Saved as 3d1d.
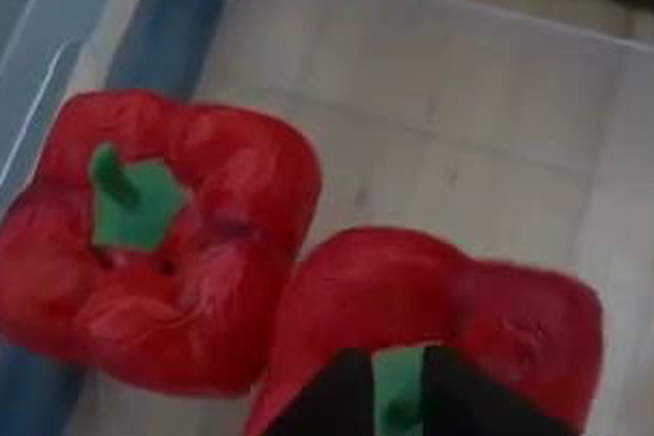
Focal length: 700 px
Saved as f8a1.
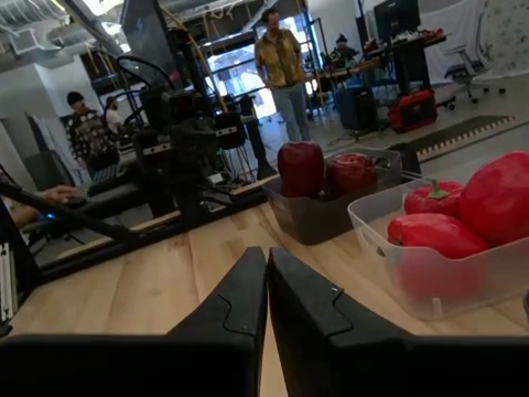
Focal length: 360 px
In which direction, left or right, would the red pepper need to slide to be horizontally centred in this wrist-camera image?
Left
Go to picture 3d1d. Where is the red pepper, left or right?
Left
